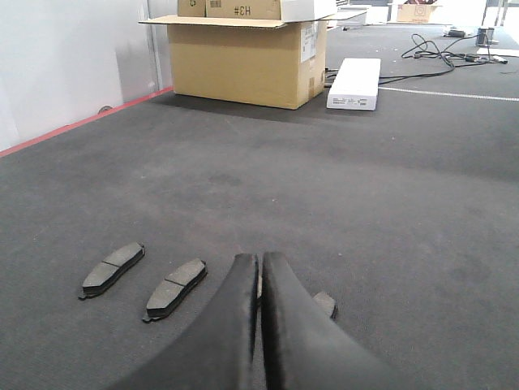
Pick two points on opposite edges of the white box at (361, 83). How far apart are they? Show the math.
Physical size ≈ 13.8 cm
Edge pixels: (333, 81), (377, 85)
Apparent size = sqrt((377 - 333)^2 + (85 - 81)^2) = 44 px
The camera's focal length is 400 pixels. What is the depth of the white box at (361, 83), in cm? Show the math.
Depth = focal length * physical size / apparent size = 400 * 13.8 / 44 = 125.5 cm
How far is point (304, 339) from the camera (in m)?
0.08
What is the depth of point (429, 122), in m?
1.08
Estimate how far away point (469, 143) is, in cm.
93.7
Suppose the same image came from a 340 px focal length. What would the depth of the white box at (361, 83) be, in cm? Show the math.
Depth = focal length * physical size / apparent size = 340 * 13.8 / 44 = 106.6 cm
